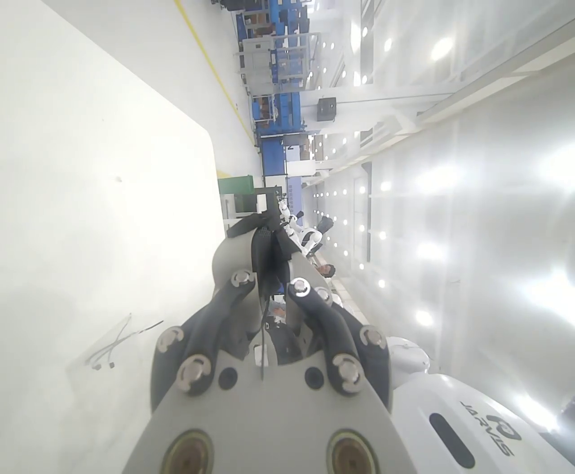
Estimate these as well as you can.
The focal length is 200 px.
What depth does the camera see point (124, 381) at?

0.29m

Identify the one closer to the camera: point (416, 309) or point (205, 328).

point (205, 328)

For this image, determine the depth of point (331, 147).

6.33m

quick check: point (415, 266) or point (360, 230) closer to cam?

point (415, 266)

